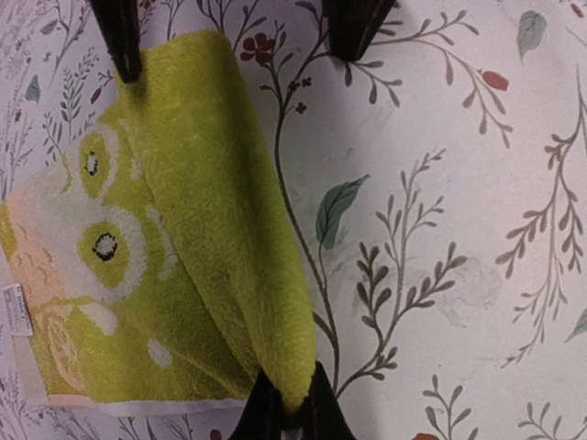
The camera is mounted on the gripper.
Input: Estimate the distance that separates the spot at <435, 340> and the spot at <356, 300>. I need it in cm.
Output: Roughly 3.0 cm
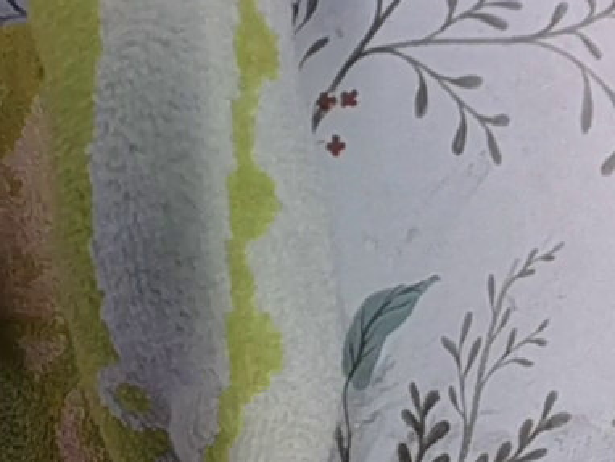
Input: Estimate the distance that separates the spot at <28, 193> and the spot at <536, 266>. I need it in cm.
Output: Roughly 11.3 cm
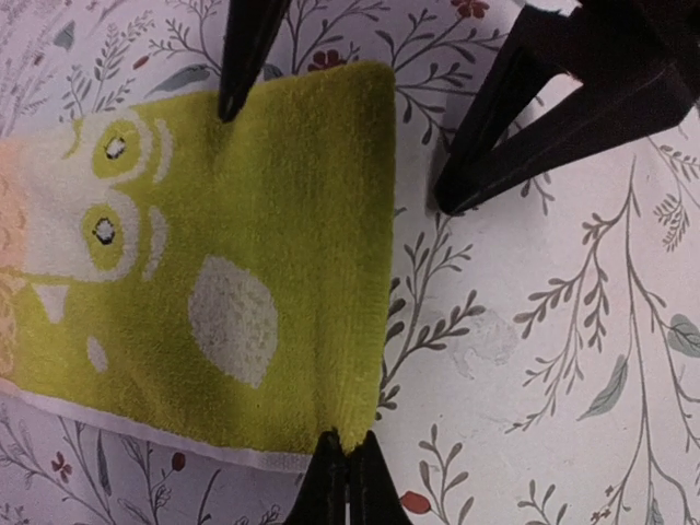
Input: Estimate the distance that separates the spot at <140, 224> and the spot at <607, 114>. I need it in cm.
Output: Roughly 14.3 cm
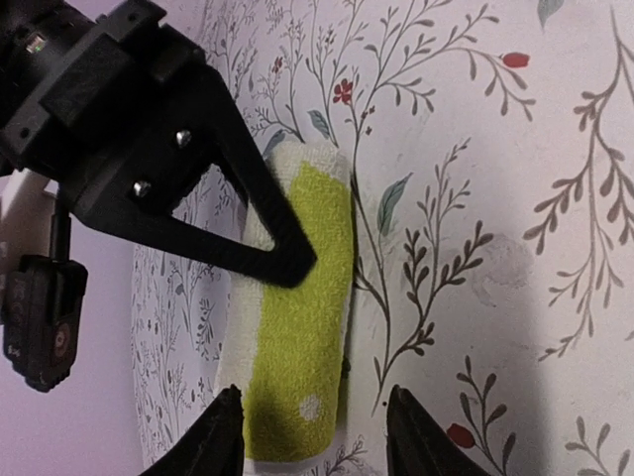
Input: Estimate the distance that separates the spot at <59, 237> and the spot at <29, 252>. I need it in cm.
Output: Roughly 1.5 cm
